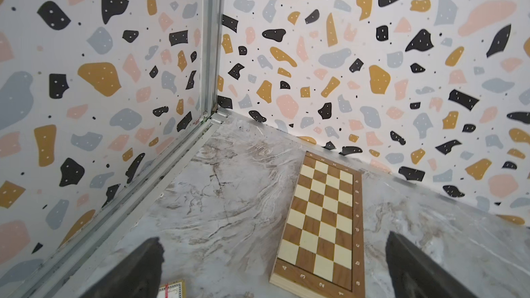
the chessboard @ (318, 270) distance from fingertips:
24.6 cm.
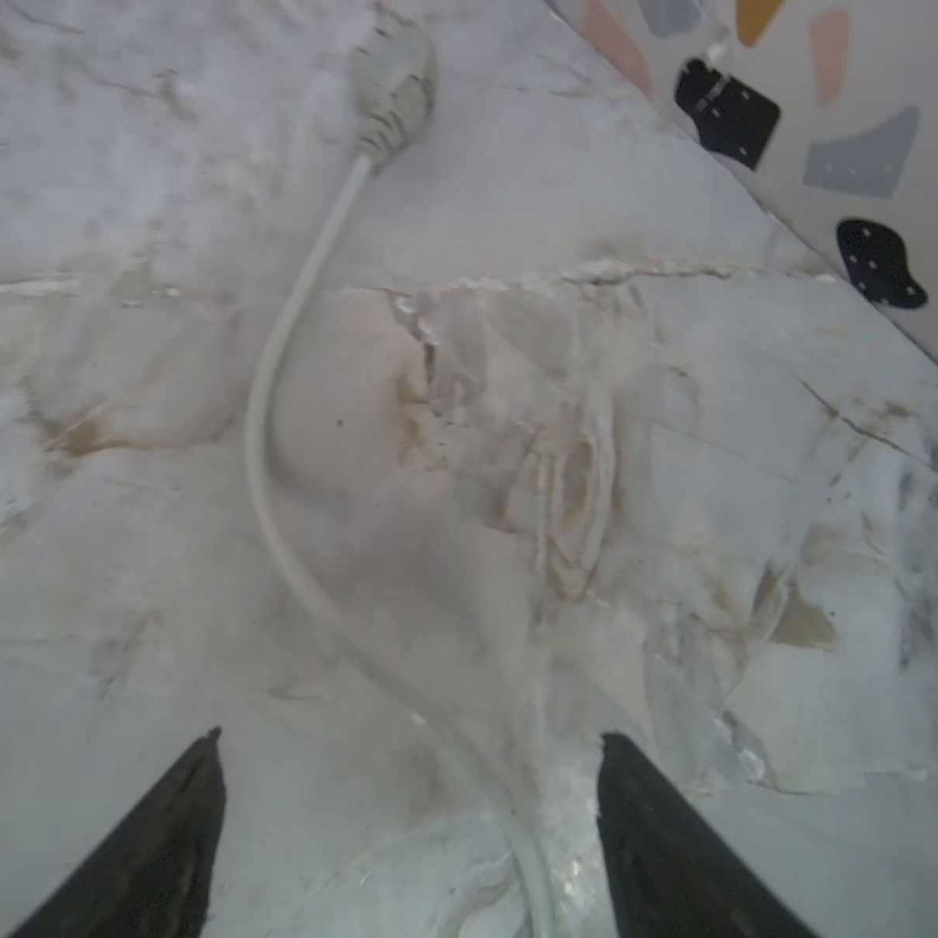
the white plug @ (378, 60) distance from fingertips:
25.8 cm.
